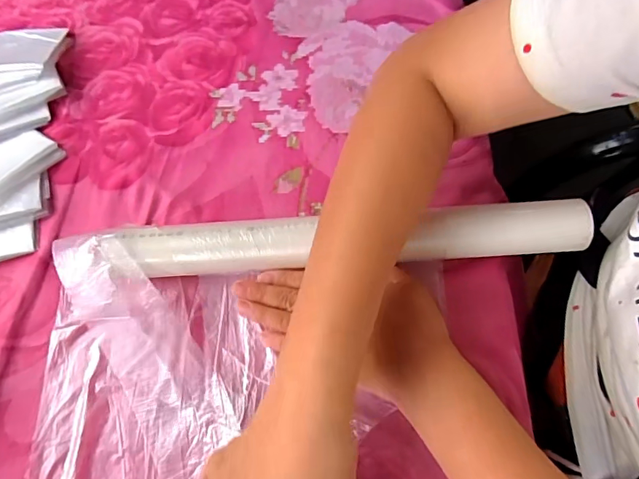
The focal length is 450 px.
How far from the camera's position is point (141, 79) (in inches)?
17.15

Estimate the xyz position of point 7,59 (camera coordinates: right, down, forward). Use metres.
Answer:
(-0.286, -0.165, 0.425)

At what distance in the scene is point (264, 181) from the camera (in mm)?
388

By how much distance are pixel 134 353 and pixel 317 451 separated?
0.18 meters

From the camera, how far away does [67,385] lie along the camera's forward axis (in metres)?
0.34

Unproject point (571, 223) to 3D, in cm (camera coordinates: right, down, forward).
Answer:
(18.3, -1.1, 32.0)

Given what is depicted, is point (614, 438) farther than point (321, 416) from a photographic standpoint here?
Yes

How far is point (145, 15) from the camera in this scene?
0.46 metres

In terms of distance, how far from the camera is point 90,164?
1.316 feet

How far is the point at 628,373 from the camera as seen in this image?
248 millimetres

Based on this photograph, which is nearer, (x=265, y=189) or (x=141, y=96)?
(x=265, y=189)

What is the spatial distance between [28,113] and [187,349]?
0.859 feet

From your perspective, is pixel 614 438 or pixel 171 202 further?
pixel 171 202

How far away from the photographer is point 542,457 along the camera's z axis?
26.2 cm

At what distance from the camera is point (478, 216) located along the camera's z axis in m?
0.33

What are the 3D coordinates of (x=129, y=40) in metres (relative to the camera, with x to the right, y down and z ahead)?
(-0.187, -0.196, 0.452)

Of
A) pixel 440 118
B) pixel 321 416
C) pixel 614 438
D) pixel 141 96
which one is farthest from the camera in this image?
pixel 141 96

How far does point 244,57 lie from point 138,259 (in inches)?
8.70

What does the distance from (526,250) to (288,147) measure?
21.5cm

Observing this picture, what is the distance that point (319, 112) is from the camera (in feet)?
1.35

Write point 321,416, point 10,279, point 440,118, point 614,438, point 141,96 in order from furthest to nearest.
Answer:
point 141,96
point 10,279
point 614,438
point 440,118
point 321,416

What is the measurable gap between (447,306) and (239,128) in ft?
0.78

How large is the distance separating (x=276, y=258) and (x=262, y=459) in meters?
0.15
